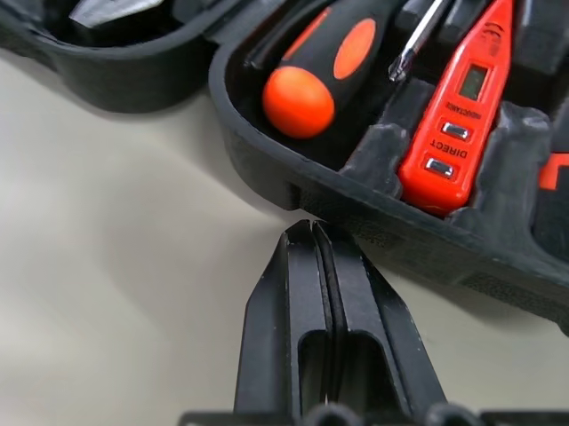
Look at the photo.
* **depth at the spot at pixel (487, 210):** 86 millimeters
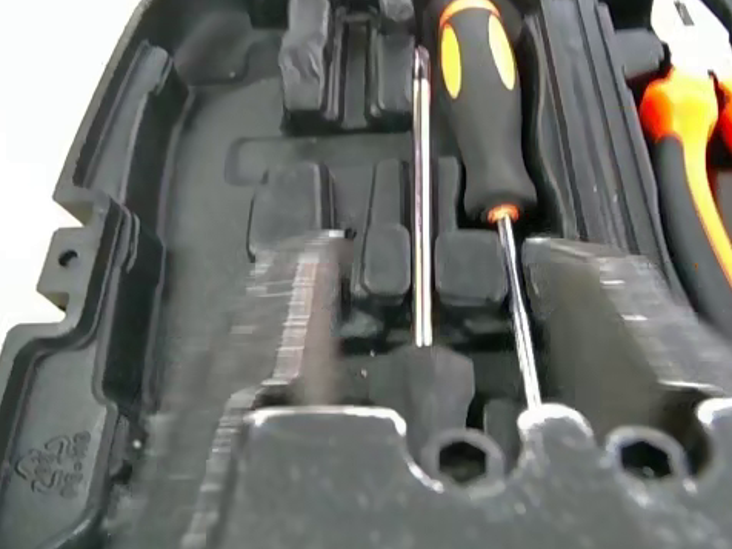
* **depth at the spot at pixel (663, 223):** 153 millimeters
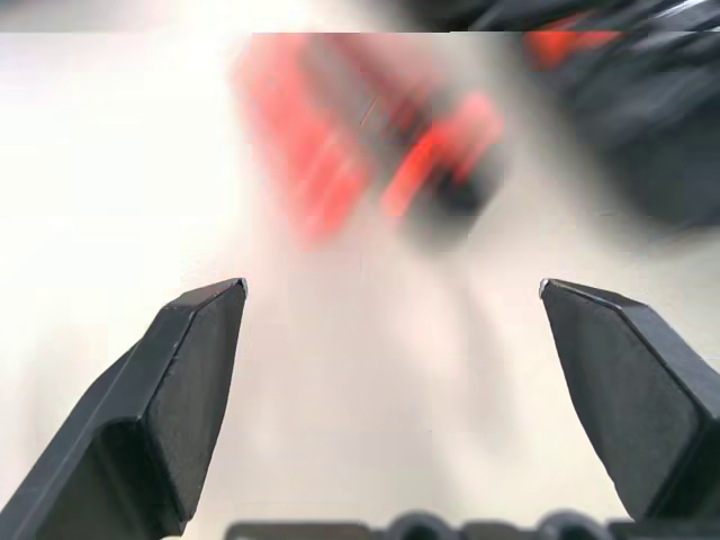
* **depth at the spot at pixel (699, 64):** 193 millimeters
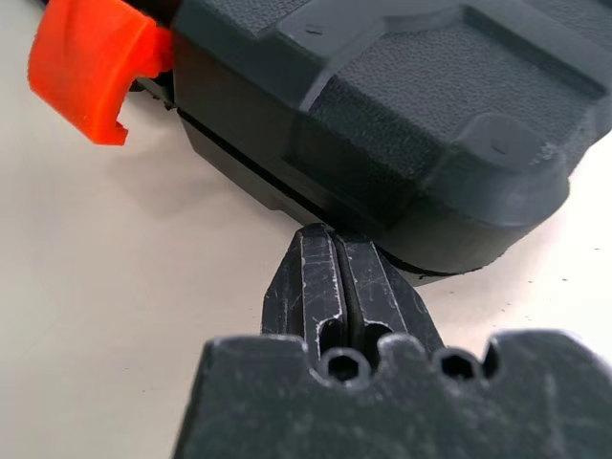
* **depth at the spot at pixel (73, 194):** 140 millimeters
